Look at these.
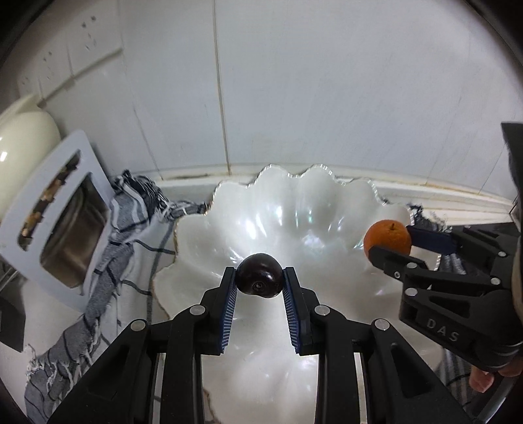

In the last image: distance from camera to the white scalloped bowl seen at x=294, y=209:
9.6 inches.
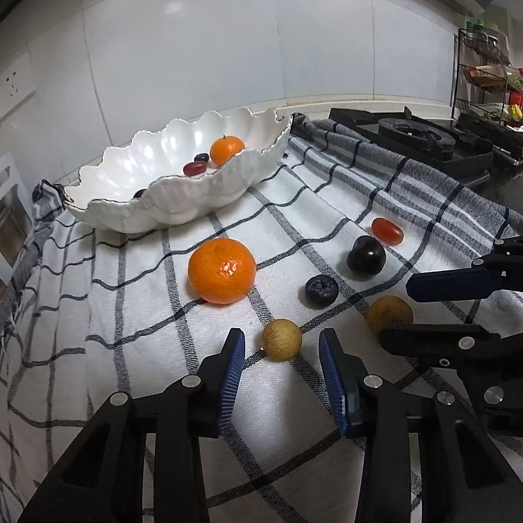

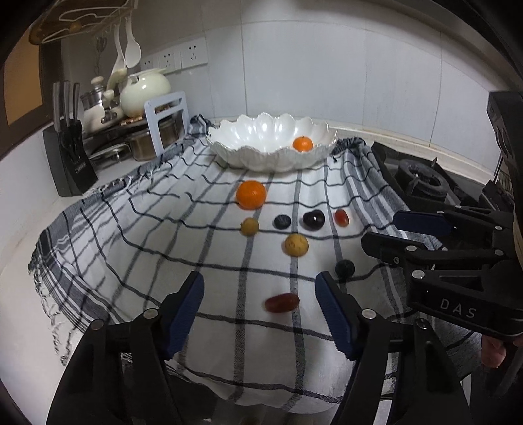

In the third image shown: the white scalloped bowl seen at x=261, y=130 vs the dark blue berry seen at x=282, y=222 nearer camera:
The dark blue berry.
